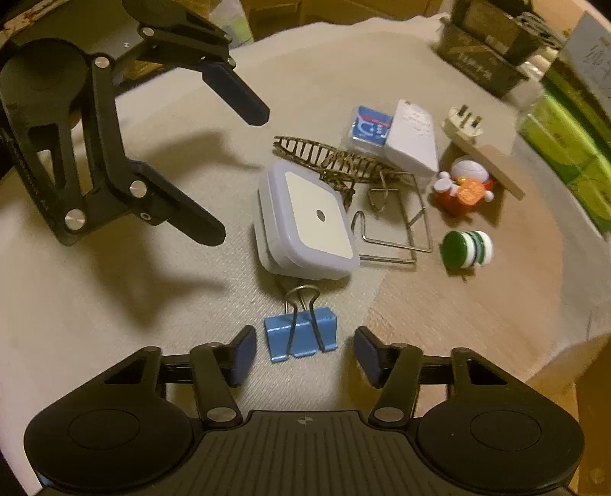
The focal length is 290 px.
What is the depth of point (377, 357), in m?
0.096
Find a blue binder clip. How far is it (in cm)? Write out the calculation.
Position in the image: (298, 334)
Edges: (265, 328), (335, 314)
Size in the image = √((335 − 265)² + (328 − 314)²) = 71 px
True size ≈ 3.8 cm
Distance from the camera = focal length × true size ÷ size in the image = 290 × 3.8 ÷ 71 = 15.5 cm
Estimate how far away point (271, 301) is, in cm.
16.2
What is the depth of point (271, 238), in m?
0.123
